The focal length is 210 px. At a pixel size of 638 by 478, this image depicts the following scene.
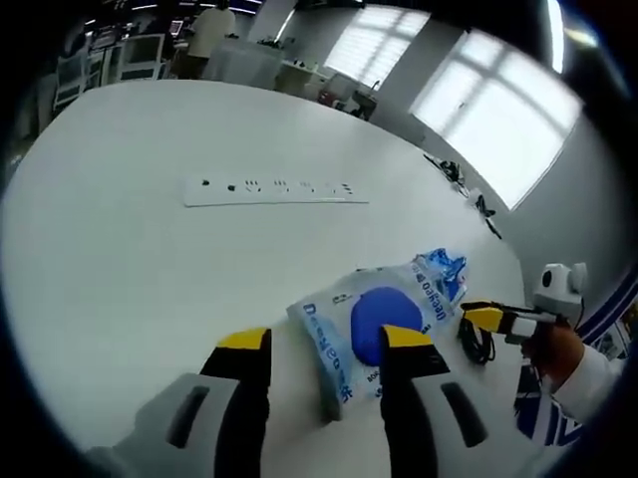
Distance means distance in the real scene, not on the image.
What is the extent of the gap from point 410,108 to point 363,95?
65.3 cm

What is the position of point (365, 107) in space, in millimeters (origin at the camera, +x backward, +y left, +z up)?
(-2404, -544, 1749)

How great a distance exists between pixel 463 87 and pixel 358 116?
1474 millimetres

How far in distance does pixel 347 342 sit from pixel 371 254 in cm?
13.7

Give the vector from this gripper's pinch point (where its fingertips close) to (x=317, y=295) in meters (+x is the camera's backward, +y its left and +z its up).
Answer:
(-0.051, 0.004, 0.001)

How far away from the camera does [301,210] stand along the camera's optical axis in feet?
0.885

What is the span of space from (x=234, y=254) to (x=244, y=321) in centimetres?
6.5

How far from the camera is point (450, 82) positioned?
167.7 cm

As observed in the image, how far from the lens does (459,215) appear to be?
2.246 feet

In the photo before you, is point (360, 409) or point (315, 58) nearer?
point (360, 409)

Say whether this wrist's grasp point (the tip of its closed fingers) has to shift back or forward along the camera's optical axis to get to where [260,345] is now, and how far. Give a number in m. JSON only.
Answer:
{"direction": "back", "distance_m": 0.037}

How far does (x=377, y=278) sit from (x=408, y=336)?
0.494 feet

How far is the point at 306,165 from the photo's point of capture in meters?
0.351

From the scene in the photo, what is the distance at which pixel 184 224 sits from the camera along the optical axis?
0.576ft

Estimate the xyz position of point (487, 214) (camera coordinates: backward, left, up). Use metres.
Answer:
(-1.104, -1.105, 0.152)

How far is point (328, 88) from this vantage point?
2.364m

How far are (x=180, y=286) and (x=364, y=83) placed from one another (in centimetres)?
359.9

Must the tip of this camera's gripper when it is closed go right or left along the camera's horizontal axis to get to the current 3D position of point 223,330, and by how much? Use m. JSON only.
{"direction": "left", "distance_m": 0.076}

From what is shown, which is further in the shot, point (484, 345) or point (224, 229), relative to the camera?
point (484, 345)

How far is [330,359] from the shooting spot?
14.1cm

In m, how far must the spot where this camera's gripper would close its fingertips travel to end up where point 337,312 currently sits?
0.061

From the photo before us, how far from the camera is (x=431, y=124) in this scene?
2.044m

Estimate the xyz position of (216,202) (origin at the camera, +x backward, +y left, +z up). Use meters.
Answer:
(-0.212, 0.121, 0.039)

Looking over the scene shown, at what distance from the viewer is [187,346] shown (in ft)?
0.378

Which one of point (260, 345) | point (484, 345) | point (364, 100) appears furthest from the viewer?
point (364, 100)

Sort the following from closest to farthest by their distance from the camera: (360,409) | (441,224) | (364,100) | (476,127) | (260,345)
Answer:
1. (260,345)
2. (360,409)
3. (441,224)
4. (476,127)
5. (364,100)

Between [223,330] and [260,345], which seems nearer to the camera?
[260,345]
